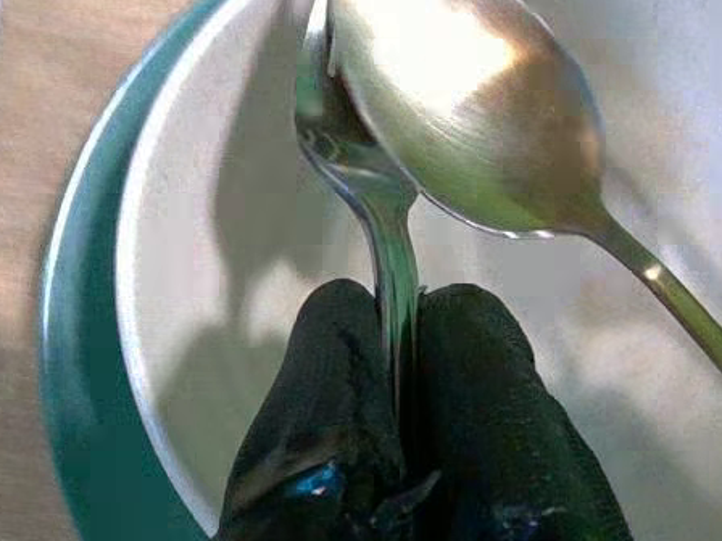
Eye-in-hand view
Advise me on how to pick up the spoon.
Grip it by its narrow handle and lift it gently so it doesn't knock the utensil beside it.
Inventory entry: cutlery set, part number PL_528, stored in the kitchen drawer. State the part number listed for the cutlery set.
The part number listed for the cutlery set is PL_528.
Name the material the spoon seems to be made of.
Shiny metal
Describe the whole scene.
Two dark gripper fingers hold the handle of a shiny metal utensil, with a spoon resting against its head. Behind them is a pale, round-edged surface with a teal border, and a light brown surface shows at the left.
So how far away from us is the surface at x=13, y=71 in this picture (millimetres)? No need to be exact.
About 186 mm.
